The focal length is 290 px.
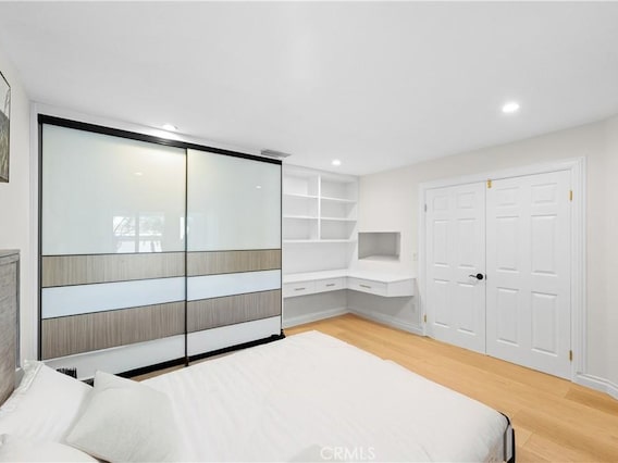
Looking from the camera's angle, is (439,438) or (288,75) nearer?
(439,438)

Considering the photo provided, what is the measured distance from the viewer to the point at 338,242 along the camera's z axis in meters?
5.20

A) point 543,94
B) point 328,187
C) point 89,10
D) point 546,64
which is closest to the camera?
point 89,10

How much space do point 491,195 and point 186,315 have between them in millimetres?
3696

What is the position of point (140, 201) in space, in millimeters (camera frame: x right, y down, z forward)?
(-1626, -293, 2907)

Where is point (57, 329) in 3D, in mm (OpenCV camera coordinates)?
(-2110, 827, 2547)

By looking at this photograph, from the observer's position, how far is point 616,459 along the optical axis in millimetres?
1722

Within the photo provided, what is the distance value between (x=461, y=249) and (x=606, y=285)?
135cm

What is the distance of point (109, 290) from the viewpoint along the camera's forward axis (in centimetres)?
275

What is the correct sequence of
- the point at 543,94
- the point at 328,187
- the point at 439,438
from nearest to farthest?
the point at 439,438 < the point at 543,94 < the point at 328,187

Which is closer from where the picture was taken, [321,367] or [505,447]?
[505,447]

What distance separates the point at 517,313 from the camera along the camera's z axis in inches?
121

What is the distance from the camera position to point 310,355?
6.77 feet

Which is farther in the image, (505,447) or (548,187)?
(548,187)

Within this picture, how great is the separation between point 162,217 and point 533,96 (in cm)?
341

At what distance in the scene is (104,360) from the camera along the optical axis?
9.10ft

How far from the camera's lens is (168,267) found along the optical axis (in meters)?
3.06

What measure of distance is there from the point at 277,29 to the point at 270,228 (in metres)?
2.52

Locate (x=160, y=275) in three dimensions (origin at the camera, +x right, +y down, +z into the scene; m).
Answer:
(-1.49, 0.44, 3.01)

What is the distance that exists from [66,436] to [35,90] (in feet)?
7.87

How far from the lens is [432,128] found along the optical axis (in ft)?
9.17

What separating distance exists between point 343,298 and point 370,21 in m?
4.39

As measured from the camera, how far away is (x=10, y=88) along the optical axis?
1.82 m
